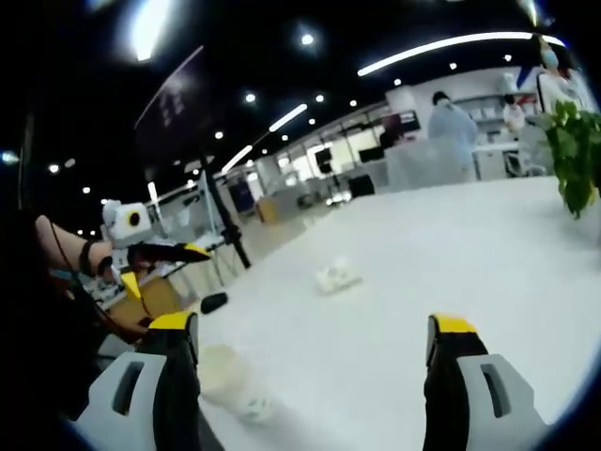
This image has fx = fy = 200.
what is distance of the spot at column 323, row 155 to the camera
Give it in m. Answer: 4.74 m
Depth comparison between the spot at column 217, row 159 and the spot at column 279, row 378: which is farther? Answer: the spot at column 217, row 159
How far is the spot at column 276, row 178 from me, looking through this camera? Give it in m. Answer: 5.25 m
